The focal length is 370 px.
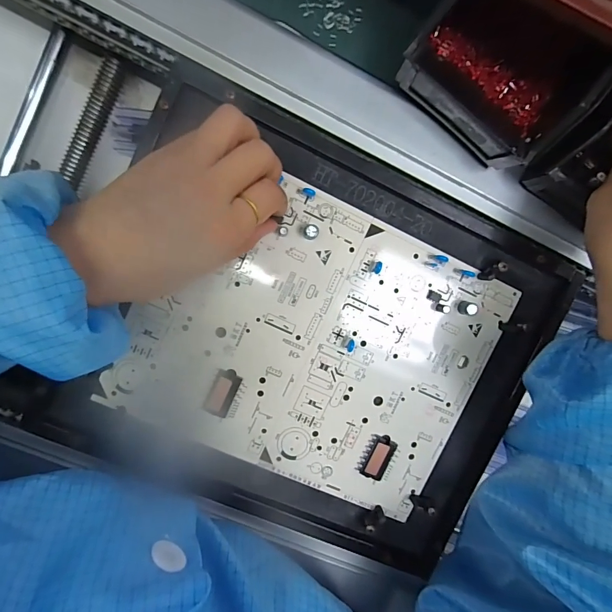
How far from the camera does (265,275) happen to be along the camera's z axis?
273mm

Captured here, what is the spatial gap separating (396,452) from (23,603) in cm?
23.8

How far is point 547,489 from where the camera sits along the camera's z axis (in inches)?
9.34

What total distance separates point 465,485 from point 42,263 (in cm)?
32.3

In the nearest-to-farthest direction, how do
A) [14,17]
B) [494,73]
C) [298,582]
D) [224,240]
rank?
[224,240] < [298,582] < [494,73] < [14,17]

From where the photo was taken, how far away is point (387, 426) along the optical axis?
11.61 inches

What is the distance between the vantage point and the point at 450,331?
290 millimetres

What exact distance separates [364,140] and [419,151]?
0.040 m

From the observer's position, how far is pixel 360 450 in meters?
0.296

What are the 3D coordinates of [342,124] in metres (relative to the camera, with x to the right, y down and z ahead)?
(0.026, -0.127, 0.264)

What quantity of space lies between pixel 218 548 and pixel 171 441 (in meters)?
0.091

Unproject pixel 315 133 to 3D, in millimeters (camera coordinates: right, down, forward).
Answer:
(6, -121, 264)

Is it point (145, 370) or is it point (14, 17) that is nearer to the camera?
point (145, 370)

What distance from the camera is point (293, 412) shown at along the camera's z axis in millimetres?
287

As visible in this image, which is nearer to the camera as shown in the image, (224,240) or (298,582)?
(224,240)

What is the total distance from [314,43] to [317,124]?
0.174 ft

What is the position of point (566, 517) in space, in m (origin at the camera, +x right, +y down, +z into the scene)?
(0.159, 0.129, 0.229)

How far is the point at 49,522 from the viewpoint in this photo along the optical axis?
190mm

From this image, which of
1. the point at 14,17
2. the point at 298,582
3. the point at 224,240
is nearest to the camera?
the point at 224,240

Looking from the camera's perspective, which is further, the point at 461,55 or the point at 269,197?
the point at 461,55

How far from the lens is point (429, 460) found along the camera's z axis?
302mm

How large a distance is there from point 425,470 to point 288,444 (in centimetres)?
11.3

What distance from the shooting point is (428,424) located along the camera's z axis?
29.9 centimetres
